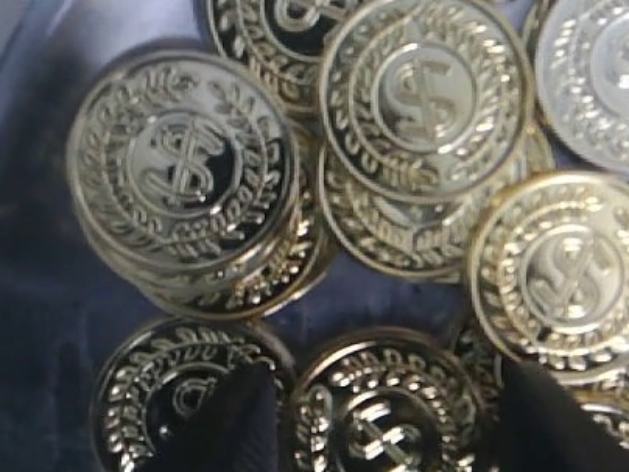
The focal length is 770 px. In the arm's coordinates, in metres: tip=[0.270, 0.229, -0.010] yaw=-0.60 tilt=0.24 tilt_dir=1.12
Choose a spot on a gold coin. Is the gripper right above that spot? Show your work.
Gold coin: pixel (572, 279)
Going straight down, the gripper lands at: (395, 416)
Offset right in the picture ≈ 0.028 m
Offset up in the picture ≈ 0.021 m
Picture right, in the arm's axes = (cos(yaw), sin(yaw)) = (cos(-0.60), sin(-0.60)) = (0.825, -0.565)
Picture up, in the arm's axes = (-sin(yaw), cos(yaw)) = (0.565, 0.825)
Move = offset right · picture right + offset up · picture up = 0.028 · (0.825, -0.565) + 0.021 · (0.565, 0.825) = (0.035, 0.002) m
Goal = tip + move = (0.270, 0.229) + (0.035, 0.002) = (0.305, 0.231) m
Distance to move = √(0.035² + 0.002²) = 0.035 m
Lined up (within 0.02 m)? 0.035 ≥ 0.02, so no
